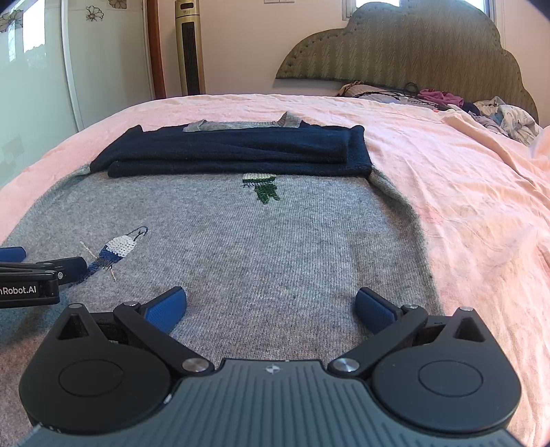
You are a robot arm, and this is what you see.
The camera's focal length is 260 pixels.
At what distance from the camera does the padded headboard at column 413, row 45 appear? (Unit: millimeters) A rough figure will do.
972 millimetres.

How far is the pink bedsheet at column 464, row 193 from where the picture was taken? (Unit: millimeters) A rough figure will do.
221 millimetres.

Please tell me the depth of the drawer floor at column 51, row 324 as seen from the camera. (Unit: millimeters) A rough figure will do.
Drawer floor not visible.

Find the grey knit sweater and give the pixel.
column 275, row 248

